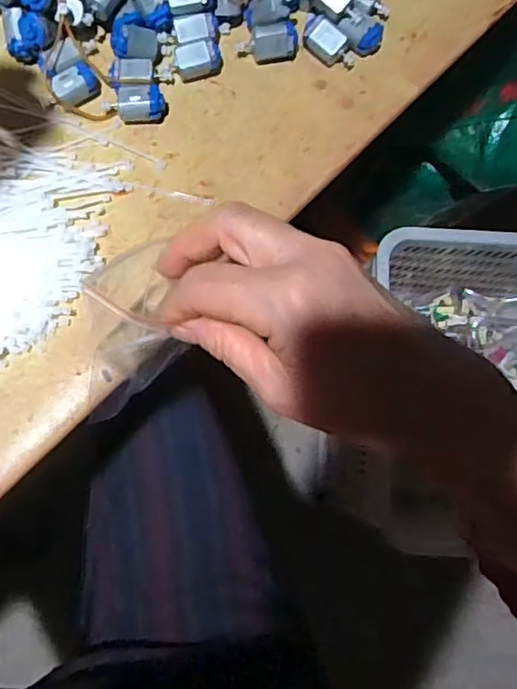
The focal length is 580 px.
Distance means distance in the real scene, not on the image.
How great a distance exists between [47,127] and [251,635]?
1.338 ft

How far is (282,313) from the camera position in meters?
0.215

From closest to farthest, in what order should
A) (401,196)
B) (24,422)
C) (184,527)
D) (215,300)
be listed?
(215,300) < (24,422) < (184,527) < (401,196)

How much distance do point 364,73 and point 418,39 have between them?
41mm

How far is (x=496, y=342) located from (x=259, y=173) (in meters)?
0.767

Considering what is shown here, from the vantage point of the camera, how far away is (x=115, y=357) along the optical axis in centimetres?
31.9

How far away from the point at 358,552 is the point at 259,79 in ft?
2.626

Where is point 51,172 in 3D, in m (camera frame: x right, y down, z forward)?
(-0.126, -0.105, 0.329)

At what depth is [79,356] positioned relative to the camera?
31.8 centimetres

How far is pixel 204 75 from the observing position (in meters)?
0.347

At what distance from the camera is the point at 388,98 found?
36.2 cm

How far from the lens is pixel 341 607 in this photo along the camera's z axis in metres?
0.958

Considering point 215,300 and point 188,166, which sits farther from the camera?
point 188,166

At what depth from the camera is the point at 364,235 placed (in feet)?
2.720

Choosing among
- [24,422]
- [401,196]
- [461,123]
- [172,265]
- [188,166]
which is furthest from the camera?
[401,196]

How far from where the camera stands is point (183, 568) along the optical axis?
0.481m

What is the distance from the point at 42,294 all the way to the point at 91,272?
0.031 metres

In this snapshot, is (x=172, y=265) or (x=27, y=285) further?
(x=27, y=285)

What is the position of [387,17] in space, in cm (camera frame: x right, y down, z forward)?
(8.0, -21.1, 36.9)

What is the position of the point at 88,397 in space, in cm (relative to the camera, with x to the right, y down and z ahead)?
(-9.7, 2.9, 31.9)

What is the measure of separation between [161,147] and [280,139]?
74mm

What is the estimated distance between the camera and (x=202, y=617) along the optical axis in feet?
1.534

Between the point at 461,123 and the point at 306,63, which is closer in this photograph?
the point at 306,63
